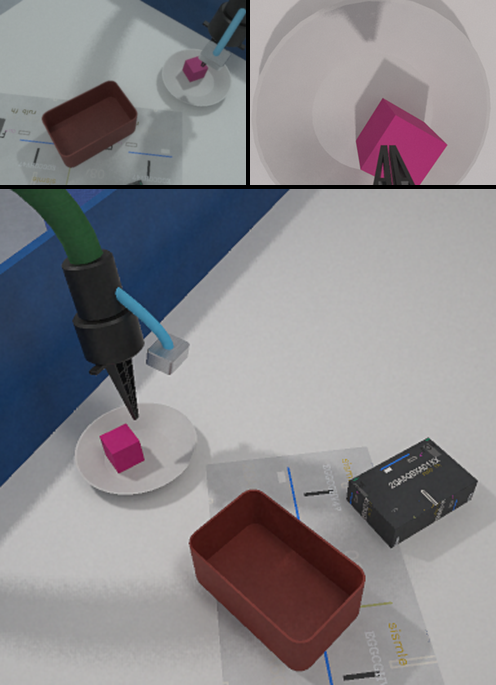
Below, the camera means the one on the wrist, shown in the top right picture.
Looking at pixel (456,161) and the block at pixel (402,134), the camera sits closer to the block at pixel (402,134).
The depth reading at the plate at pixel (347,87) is 183 millimeters.
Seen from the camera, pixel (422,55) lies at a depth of 180 millimeters.
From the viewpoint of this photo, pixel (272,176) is 169 millimeters away.
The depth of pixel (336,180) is 194 millimeters.
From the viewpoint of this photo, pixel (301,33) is 150 millimeters away.
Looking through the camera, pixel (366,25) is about 163 millimeters away.
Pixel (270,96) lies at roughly 159 millimeters from the camera.
